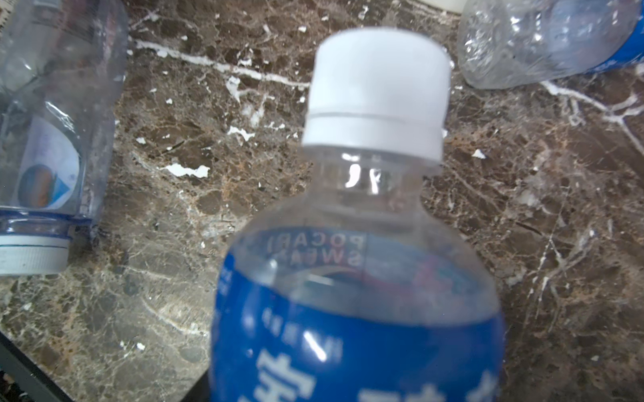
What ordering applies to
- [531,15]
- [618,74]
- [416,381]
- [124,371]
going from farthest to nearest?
[618,74] > [124,371] > [531,15] > [416,381]

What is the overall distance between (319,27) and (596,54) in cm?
18.3

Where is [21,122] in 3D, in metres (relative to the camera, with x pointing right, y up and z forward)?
(-0.157, 0.039, 0.147)

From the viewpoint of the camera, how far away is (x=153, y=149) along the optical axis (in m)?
0.198

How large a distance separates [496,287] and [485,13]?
0.158 meters

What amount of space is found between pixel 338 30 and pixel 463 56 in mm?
96

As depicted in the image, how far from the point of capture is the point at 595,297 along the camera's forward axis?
15.8 centimetres

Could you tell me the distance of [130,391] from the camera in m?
0.163

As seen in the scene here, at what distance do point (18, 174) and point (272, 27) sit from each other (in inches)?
7.07

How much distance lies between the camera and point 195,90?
0.679 feet

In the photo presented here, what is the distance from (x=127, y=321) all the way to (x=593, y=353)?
0.280 meters

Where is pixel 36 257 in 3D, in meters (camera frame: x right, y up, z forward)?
(-0.150, -0.027, 0.148)

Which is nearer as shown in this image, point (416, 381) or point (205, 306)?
point (416, 381)

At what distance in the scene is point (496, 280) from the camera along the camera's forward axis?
16.4cm

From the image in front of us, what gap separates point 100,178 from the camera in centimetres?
19.0

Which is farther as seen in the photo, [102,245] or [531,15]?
[102,245]

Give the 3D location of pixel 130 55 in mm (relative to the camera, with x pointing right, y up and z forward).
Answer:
(-151, 108, 218)

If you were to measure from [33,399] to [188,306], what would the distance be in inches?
3.96

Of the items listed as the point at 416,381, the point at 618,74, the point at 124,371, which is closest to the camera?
the point at 416,381

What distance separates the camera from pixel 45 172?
0.512 feet

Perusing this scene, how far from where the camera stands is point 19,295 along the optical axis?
0.591 ft

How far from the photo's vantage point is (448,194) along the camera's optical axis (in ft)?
0.583

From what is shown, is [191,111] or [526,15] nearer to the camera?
[526,15]
